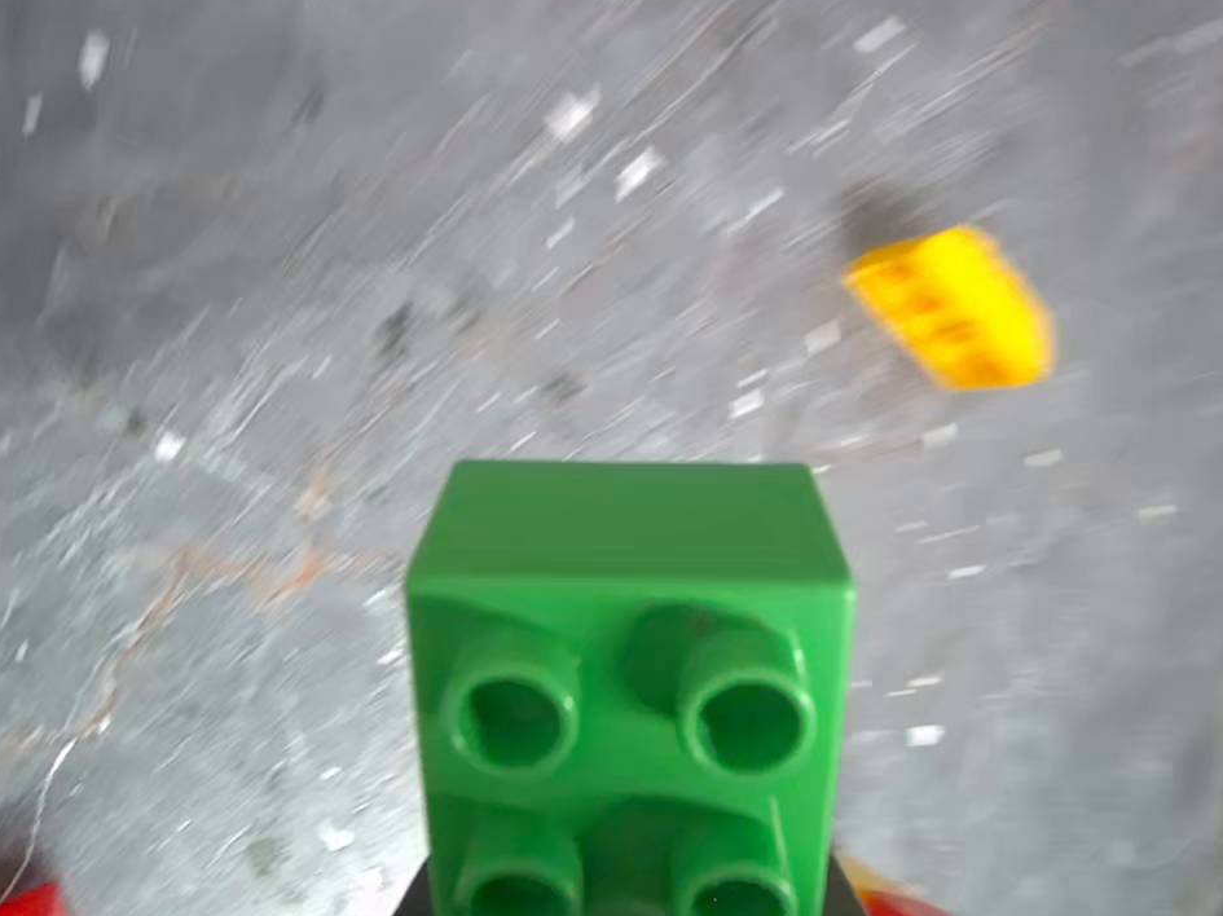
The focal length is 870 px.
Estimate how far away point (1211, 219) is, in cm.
39.9
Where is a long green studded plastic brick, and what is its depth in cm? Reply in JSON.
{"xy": [629, 600], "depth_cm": 5.9}
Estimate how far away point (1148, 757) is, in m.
0.367
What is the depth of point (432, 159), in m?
0.218
